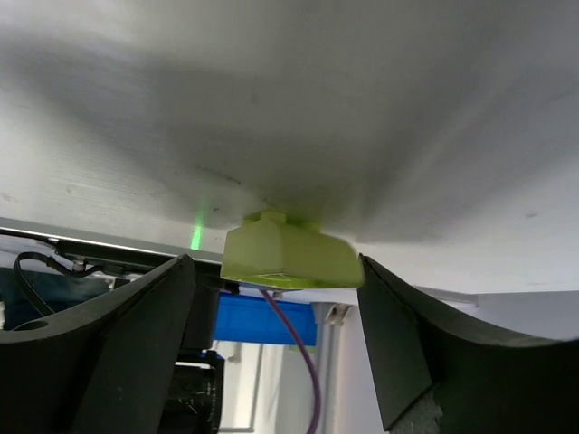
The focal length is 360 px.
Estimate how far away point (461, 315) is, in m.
0.09
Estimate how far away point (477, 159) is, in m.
0.07
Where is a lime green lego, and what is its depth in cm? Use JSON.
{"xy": [274, 252], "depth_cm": 10.9}
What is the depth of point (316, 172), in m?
0.09
